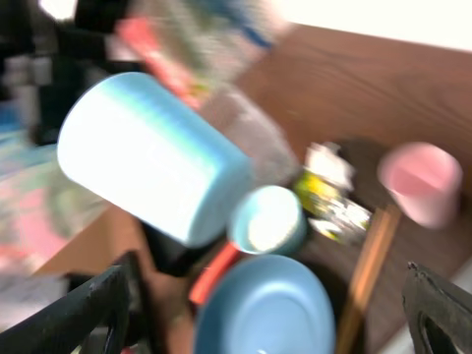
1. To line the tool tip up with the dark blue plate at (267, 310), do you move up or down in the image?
Go down.
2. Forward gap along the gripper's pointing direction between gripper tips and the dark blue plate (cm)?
26.3 centimeters.
